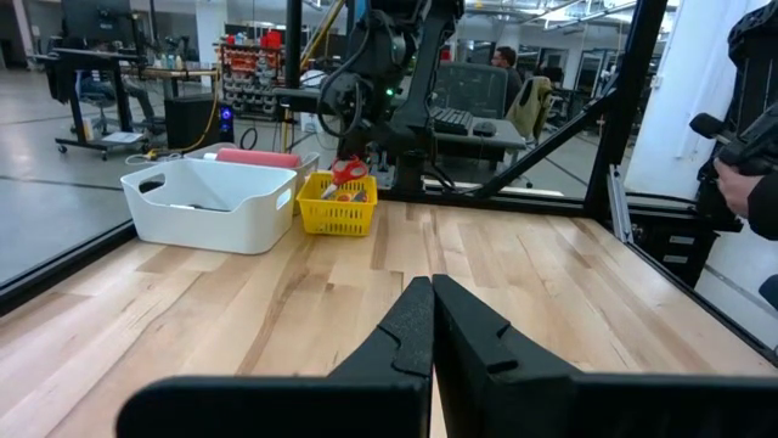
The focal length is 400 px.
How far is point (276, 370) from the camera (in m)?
0.324
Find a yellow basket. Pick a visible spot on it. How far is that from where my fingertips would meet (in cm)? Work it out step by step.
Where the fingertips would meet: pixel (429, 292), depth ~ 11.0 cm
Yellow basket: pixel (338, 218), depth ~ 56.7 cm
Forward = object depth - fingertip depth = 56.7 - 11.0 = 45.7 cm
Right of the fingertips ~ -8.8 cm
Down from the fingertips ~ -2.6 cm
Total distance = sqrt(forward**2 + right**2 + down**2) = sqrt(45.7**2 + (-8.8)**2 + (-2.6)**2) = 46.6 cm
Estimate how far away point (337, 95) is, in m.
0.549
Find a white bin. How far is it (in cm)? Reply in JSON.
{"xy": [241, 213], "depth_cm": 47.3}
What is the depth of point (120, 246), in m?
0.495
